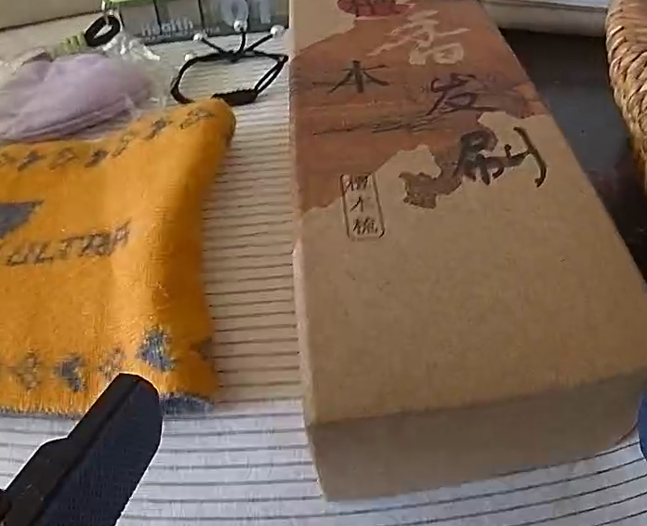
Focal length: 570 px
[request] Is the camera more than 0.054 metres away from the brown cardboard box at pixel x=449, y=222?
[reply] Yes.
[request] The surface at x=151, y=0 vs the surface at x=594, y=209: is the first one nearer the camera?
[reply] No.
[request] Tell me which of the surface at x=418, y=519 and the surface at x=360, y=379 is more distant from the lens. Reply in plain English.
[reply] Comparing the surface at x=360, y=379 and the surface at x=418, y=519, the more distant object is the surface at x=418, y=519.
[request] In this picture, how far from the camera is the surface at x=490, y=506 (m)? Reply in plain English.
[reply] The surface at x=490, y=506 appears at a camera distance of 0.131 metres.
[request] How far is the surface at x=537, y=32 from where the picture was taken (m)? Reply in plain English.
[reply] The camera depth at the surface at x=537, y=32 is 0.284 metres.
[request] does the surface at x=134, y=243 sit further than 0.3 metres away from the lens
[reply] No.
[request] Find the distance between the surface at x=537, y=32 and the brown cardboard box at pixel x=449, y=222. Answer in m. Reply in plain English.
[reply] The Euclidean distance from the surface at x=537, y=32 to the brown cardboard box at pixel x=449, y=222 measures 0.214 metres.
